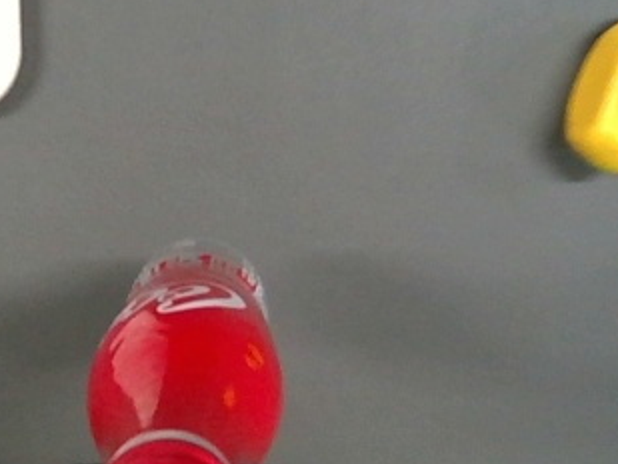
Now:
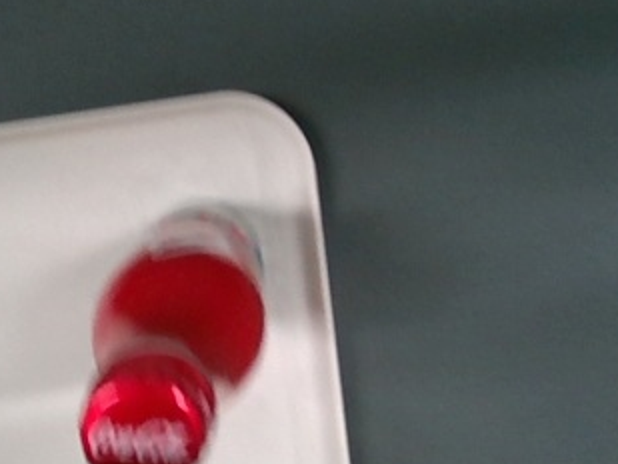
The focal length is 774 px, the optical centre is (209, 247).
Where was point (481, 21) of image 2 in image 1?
out of view
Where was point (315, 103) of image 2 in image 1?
out of view
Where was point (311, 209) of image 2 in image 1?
out of view
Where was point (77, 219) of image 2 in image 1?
out of view
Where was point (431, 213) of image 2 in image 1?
out of view
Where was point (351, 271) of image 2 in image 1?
out of view
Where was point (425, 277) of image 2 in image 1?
out of view
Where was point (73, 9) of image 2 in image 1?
out of view
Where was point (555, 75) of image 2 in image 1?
out of view
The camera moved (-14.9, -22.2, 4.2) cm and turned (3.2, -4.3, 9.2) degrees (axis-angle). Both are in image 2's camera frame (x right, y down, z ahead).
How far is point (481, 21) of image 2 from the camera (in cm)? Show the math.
Match in image 1: out of view, so can't triangulate
Depth ≈ 31.7 cm
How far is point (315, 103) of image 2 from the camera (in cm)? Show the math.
Match in image 1: out of view, so can't triangulate
Depth ≈ 32.4 cm
